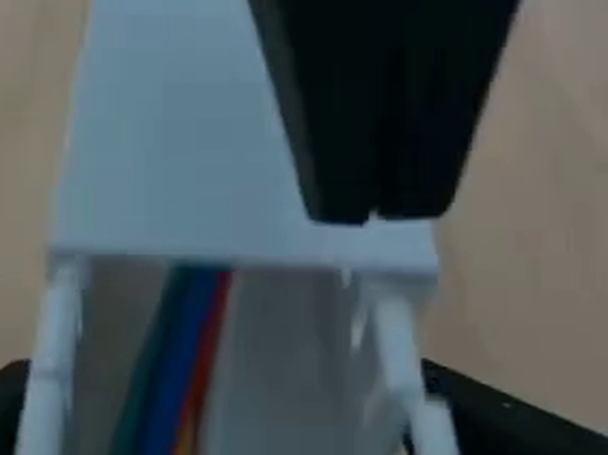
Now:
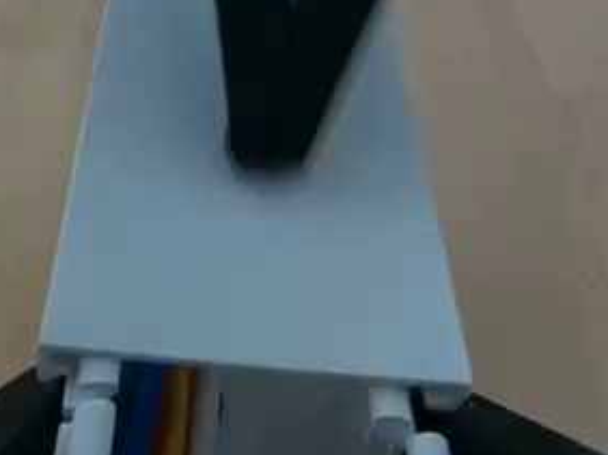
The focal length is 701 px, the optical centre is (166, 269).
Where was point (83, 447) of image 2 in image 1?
moved
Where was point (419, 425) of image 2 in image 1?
on the gripper
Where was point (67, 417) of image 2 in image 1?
on the gripper
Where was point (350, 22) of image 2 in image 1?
moved
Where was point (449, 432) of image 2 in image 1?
on the gripper
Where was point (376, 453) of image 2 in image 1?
on the gripper
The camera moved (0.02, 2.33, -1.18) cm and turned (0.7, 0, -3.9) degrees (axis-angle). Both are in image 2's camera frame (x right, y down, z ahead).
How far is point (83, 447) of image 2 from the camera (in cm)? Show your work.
Same point in image 1: it moved, so can't triangulate
Depth by eye ≈ 8.0 cm
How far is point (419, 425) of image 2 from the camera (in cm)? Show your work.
Same point in image 1: it moves with the camera, so can't triangulate
Depth by eye ≈ 9.0 cm
